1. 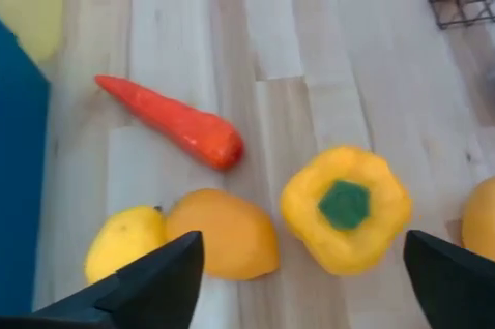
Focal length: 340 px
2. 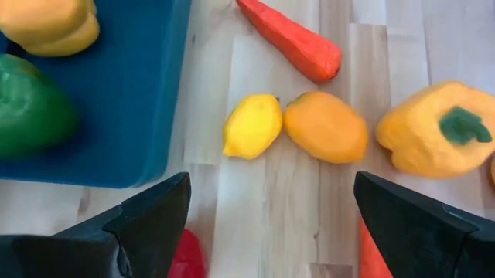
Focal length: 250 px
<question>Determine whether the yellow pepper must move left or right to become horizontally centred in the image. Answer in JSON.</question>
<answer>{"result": "left"}</answer>
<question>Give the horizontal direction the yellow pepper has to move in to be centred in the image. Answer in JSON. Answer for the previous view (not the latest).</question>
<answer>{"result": "left"}</answer>
